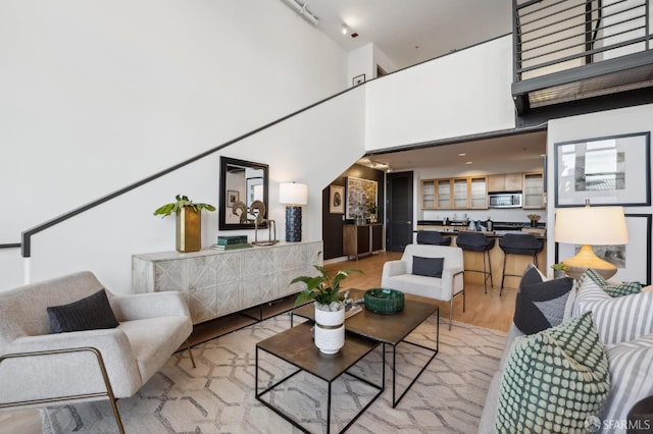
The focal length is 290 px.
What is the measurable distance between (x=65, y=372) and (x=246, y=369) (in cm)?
115

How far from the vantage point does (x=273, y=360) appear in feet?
7.86

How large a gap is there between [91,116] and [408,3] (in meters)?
5.10

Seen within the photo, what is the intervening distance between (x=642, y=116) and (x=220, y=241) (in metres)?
4.67

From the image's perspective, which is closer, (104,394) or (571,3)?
(104,394)

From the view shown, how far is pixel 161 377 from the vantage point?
7.03 ft

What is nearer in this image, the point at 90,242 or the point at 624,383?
the point at 624,383

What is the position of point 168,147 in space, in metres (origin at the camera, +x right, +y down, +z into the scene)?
(-1.66, -0.74, 3.03)

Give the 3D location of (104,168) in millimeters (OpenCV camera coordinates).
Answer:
(-1993, -435, 2584)

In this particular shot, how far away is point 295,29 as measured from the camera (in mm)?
4828

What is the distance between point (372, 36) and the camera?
5.83 metres

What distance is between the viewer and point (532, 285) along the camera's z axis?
1.83 metres

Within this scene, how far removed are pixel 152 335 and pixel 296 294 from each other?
7.37ft

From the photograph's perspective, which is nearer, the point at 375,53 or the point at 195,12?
the point at 195,12

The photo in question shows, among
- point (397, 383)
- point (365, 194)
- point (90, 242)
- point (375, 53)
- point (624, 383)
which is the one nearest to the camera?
point (624, 383)

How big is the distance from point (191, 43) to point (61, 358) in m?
3.32

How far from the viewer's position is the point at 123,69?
2.75m

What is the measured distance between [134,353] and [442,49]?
766 cm

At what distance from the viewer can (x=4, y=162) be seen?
6.92 ft

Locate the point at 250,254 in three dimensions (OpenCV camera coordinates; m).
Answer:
(-0.83, 0.41, 3.16)

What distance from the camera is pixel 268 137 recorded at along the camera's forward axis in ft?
12.9

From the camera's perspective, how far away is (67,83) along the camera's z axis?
2416 mm

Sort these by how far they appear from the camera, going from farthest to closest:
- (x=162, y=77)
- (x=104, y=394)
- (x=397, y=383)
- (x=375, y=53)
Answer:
(x=375, y=53) > (x=162, y=77) > (x=397, y=383) > (x=104, y=394)
